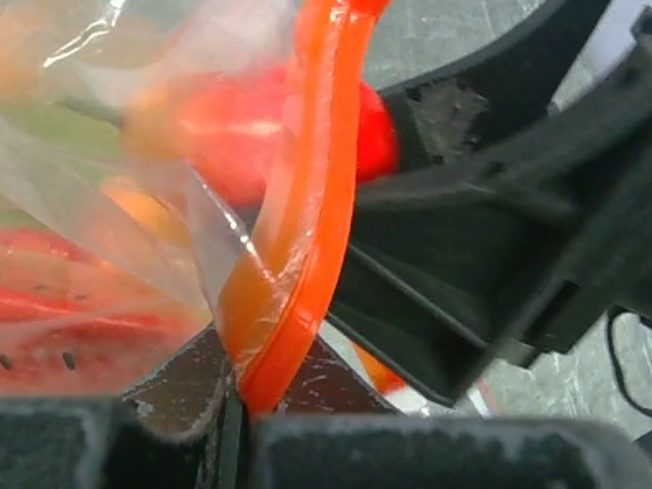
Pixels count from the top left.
Check which of the spot at (320, 483) and the spot at (517, 358) is farther from the camera. Answer in a sentence. -> The spot at (517, 358) is further.
Check which of the spot at (420, 91) and the spot at (519, 198) is farther from the camera. Answer in a sentence. -> The spot at (420, 91) is further.
Check which of the spot at (631, 392) and the spot at (422, 275) is farther from the camera. Answer in a sentence. -> The spot at (631, 392) is further.
